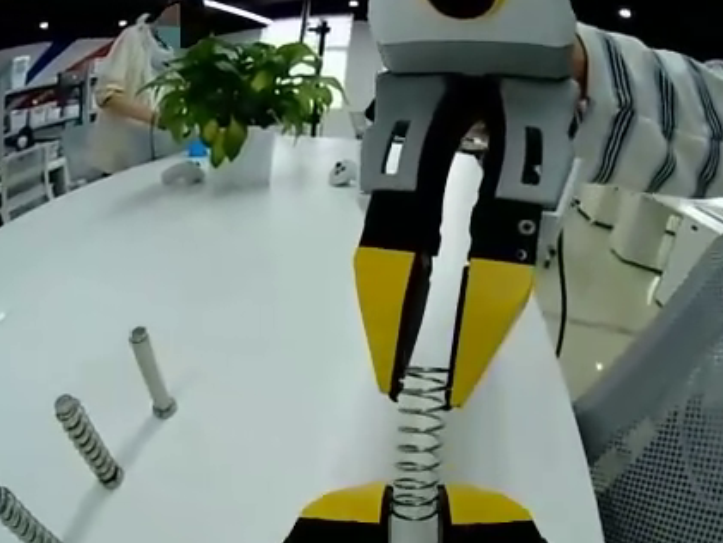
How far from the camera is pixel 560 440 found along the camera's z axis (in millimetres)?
182

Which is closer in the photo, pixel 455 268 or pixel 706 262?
pixel 706 262

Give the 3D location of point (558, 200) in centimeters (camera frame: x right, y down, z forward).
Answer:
(6.3, -2.5, 10.5)

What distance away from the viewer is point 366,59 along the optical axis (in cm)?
501.4

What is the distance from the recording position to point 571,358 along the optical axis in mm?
1633

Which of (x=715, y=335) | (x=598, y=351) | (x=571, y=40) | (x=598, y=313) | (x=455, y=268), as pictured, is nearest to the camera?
(x=571, y=40)

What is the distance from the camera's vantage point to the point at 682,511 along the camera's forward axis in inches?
4.18

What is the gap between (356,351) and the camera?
260 millimetres

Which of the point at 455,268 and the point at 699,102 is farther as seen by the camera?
the point at 455,268

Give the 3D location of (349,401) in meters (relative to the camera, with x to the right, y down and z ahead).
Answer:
(-0.009, 0.079, 0.215)

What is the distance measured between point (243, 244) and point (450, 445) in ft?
1.149

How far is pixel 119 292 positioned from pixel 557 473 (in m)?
0.412

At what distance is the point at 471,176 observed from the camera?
1062 mm

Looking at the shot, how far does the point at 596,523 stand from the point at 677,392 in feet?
0.317

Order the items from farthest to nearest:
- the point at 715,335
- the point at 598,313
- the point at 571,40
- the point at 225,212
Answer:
the point at 598,313 > the point at 225,212 > the point at 715,335 > the point at 571,40

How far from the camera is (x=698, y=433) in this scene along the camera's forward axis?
125 millimetres

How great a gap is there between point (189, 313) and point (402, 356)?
0.247 meters

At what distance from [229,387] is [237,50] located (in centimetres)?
66.4

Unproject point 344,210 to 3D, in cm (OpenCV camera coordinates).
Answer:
(-3.0, -10.0, 59.0)

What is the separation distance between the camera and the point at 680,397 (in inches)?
5.75

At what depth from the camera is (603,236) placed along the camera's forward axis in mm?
3843

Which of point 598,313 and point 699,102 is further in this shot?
point 598,313

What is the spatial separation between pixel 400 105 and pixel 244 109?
0.576 metres
